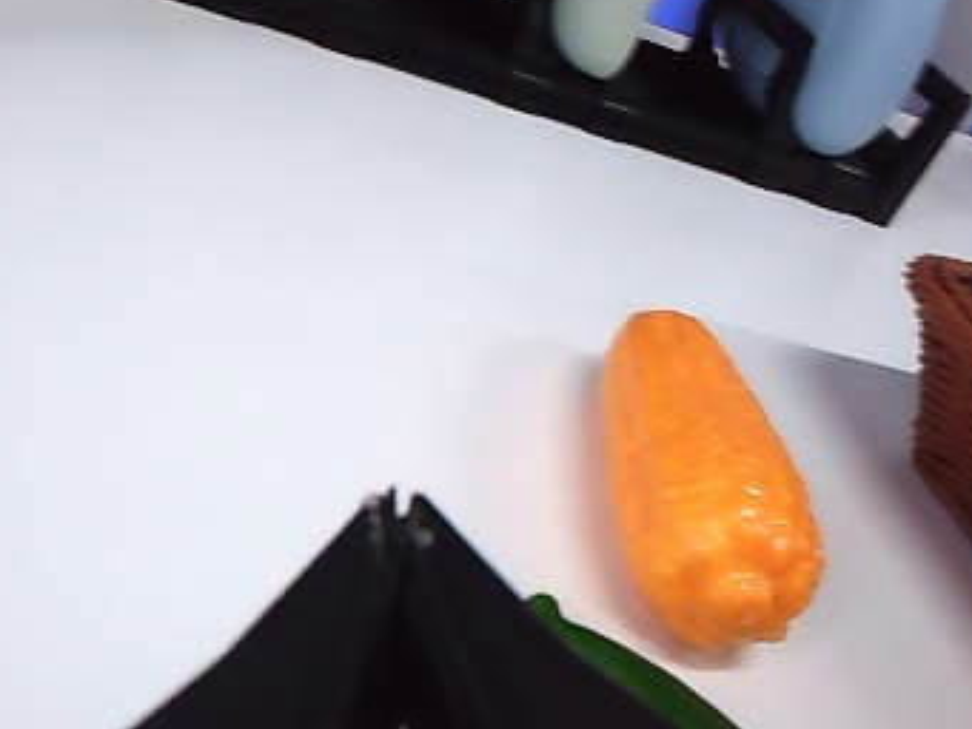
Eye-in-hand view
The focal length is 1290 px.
Is the breadth of the corn smaller than 100 millimetres?
A) Yes
B) No

A

What's the range from the camera to the corn?
A) 320 millimetres
B) 1159 millimetres
C) 609 millimetres
D) 2206 millimetres

A

